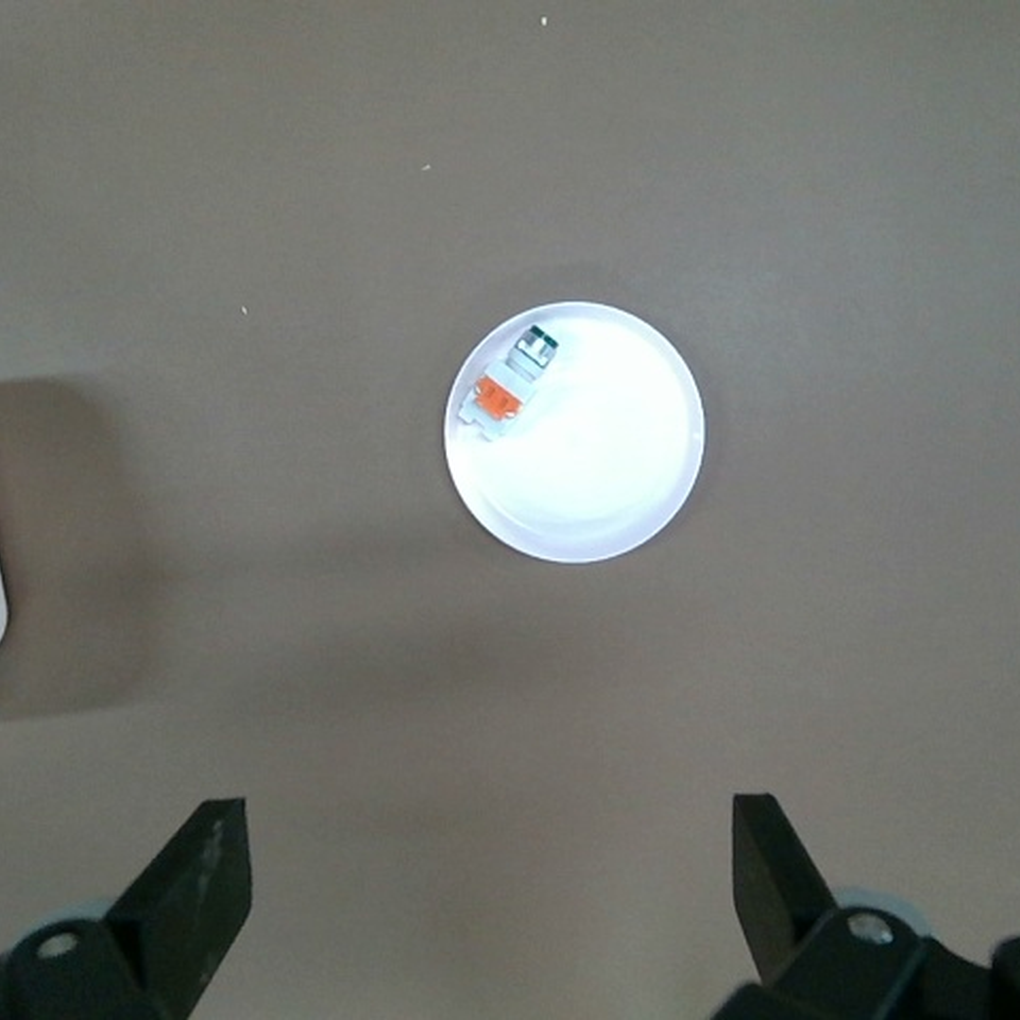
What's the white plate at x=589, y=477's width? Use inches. Around 7.2 in.
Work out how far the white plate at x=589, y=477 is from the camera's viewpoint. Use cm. Around 60.1 cm.
